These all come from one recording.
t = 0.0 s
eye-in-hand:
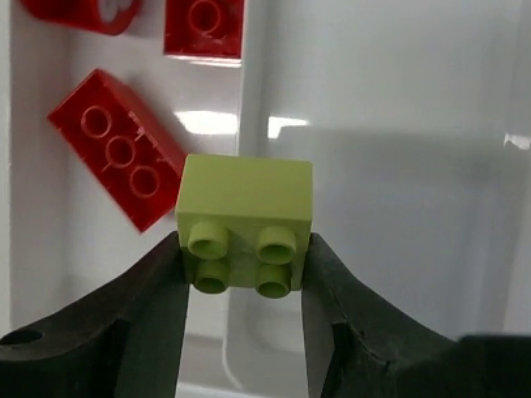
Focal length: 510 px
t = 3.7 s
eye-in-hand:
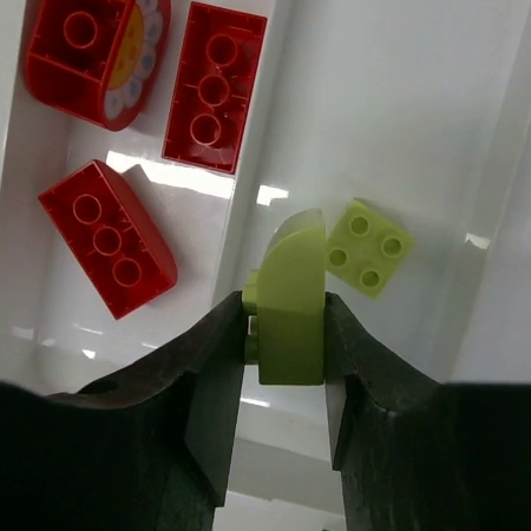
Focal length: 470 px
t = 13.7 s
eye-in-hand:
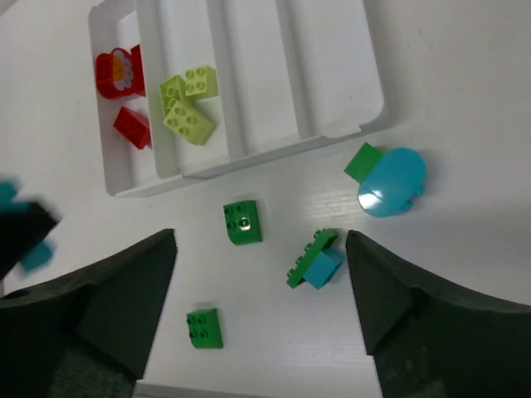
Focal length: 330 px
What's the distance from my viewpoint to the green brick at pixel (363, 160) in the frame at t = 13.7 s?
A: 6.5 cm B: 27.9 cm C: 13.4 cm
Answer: B
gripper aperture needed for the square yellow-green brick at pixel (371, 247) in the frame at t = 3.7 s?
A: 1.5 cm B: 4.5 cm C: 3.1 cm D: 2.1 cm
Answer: C
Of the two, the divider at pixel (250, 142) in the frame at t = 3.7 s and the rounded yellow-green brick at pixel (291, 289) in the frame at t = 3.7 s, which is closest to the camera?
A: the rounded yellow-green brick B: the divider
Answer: A
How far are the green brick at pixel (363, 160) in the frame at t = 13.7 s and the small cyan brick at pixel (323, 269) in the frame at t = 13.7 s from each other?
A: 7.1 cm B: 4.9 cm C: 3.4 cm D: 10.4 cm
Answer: D
